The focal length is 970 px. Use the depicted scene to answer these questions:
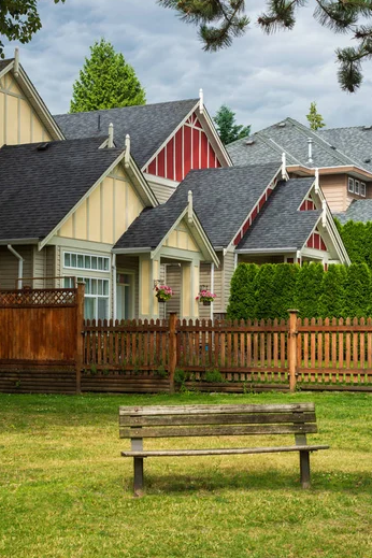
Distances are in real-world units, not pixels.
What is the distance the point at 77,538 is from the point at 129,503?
1343 mm

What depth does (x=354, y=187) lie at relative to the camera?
55.0 meters

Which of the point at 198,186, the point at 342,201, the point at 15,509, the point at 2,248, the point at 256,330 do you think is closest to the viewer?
the point at 15,509

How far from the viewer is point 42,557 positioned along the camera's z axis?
22.5 feet

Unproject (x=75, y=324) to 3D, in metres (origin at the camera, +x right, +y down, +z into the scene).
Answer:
(-2.40, 0.98, 21.07)

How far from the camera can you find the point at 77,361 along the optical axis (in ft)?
68.9

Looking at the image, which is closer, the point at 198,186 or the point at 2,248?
the point at 2,248

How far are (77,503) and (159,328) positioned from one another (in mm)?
11965

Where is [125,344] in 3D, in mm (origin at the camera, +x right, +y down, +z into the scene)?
(-1314, 1418, 20954)

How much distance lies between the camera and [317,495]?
29.7 ft

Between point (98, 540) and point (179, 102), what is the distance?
3196cm

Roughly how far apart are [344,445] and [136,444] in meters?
4.32

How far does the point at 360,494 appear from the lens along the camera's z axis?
9110mm

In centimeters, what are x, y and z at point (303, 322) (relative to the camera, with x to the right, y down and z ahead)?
(246, 90, 2024)

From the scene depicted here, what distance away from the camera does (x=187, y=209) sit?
28917 mm

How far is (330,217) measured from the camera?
36.4 metres

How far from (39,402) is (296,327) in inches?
213

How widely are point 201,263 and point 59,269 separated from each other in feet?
29.0

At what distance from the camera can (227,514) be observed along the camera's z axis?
822 cm

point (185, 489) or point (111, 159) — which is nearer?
point (185, 489)

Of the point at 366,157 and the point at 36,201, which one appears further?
the point at 366,157

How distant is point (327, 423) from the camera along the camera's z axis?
14.9 m

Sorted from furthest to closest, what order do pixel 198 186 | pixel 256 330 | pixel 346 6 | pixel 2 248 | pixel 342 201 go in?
pixel 342 201
pixel 198 186
pixel 2 248
pixel 256 330
pixel 346 6
